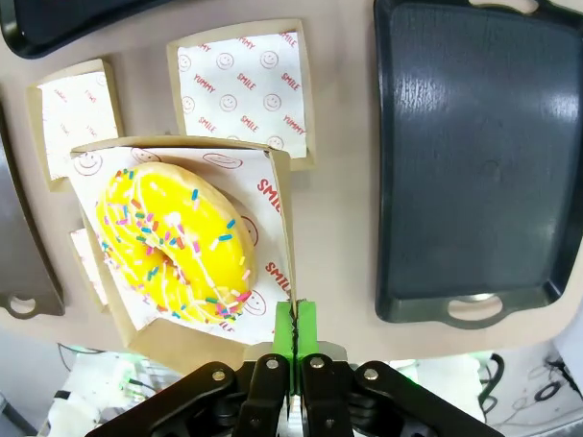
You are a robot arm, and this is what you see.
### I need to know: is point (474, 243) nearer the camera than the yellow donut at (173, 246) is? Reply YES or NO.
NO

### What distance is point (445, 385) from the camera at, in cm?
61.5 centimeters

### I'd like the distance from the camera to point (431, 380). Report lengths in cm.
64.6 centimeters

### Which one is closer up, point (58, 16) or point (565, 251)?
Point (58, 16)

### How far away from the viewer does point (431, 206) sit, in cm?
36.9 centimeters

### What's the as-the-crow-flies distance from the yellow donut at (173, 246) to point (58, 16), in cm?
37.5 centimeters

